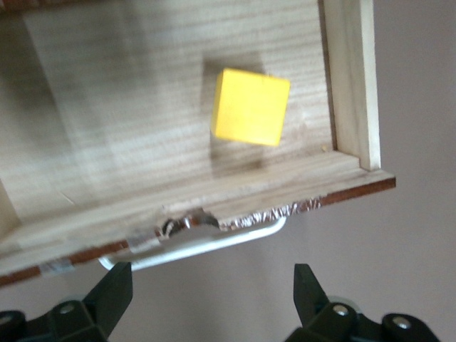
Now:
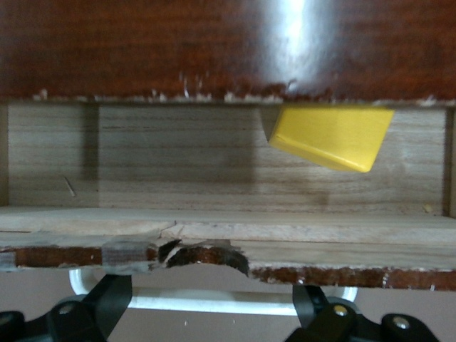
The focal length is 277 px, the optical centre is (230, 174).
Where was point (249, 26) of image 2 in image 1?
out of view
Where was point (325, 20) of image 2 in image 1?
out of view
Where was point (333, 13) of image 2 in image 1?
out of view
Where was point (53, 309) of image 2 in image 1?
on the gripper
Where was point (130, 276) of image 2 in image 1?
on the gripper
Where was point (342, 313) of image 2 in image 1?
on the gripper
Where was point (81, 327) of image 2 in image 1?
on the gripper
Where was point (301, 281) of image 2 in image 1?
on the gripper
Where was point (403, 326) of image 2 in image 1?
on the gripper
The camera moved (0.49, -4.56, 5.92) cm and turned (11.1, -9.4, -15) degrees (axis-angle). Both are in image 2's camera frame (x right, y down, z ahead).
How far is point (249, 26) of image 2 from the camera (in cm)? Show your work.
Same point in image 1: out of view, so can't triangulate
Estimated depth ≈ 9.9 cm
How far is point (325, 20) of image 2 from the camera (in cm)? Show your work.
Same point in image 1: out of view, so can't triangulate
Estimated depth ≈ 9.8 cm
